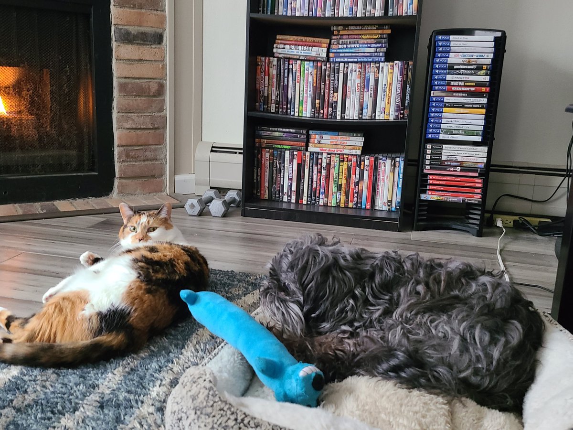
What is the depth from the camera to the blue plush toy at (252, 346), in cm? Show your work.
Opposite edges: (180, 291), (318, 400)
True span across the view ≈ 32.4 cm
Span in pixels = sqrt((318 - 180)^2 + (400 - 291)^2) = 176 px
Focal length ≈ 510 px
Depth = focal length * true span / span in pixels = 510 * 32.4 / 176 = 93.9 cm
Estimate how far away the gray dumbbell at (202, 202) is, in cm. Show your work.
Opposite edges: (186, 211), (220, 194)
True span across the view ≈ 18.5 cm
Span in pixels = sqrt((220 - 186)^2 + (211 - 194)^2) = 38 px
Depth = focal length * true span / span in pixels = 510 * 18.5 / 38 = 248.3 cm
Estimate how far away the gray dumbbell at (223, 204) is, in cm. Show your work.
Opposite edges: (210, 212), (241, 195)
True span across the view ≈ 17.5 cm
Span in pixels = sqrt((241 - 210)^2 + (212 - 195)^2) = 35 px
Depth = focal length * true span / span in pixels = 510 * 17.5 / 35 = 255.0 cm
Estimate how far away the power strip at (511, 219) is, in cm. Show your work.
Opposite edges: (493, 217), (550, 221)
True span across the view ≈ 28.9 cm
Span in pixels = sqrt((550 - 493)^2 + (221 - 217)^2) = 57 px
Depth = focal length * true span / span in pixels = 510 * 28.9 / 57 = 258.6 cm
